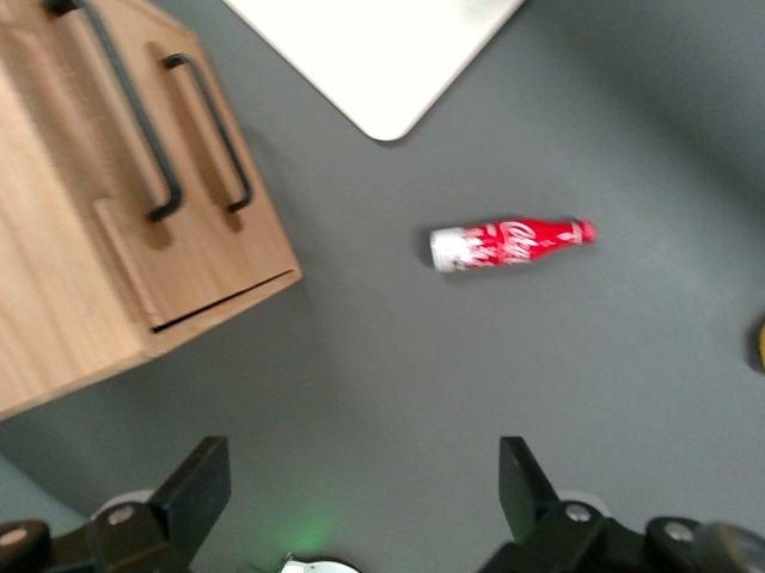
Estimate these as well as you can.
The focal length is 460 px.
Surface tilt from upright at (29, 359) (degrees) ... 89°
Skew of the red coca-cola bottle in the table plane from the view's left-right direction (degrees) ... 9°
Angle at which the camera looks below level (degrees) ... 75°
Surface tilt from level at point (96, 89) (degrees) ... 82°
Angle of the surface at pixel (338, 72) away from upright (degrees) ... 89°
